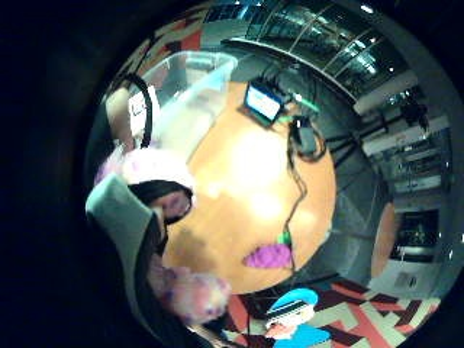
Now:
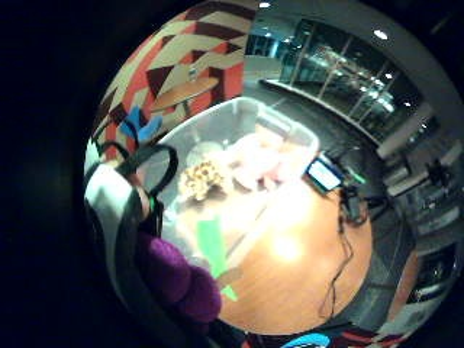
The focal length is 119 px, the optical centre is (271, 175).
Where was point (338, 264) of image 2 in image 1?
[291, 202]
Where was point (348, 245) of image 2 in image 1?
[301, 180]
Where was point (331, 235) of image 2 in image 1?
[279, 170]
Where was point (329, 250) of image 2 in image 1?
[278, 186]
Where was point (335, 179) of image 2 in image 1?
[276, 104]
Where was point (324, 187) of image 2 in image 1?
[266, 118]
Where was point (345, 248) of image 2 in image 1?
[298, 184]
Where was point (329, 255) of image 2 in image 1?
[278, 192]
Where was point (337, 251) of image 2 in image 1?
[287, 187]
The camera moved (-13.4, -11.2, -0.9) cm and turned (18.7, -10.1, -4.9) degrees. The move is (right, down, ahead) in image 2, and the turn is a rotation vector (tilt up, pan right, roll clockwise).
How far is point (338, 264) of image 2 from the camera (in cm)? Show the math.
In image 1: (291, 202)
Lens distortion: too large to triangulate
Depth by eye ≈ 29.1 cm
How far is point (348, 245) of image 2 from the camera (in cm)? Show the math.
In image 1: (301, 180)
Lens distortion: too large to triangulate
Depth by eye ≈ 32.9 cm
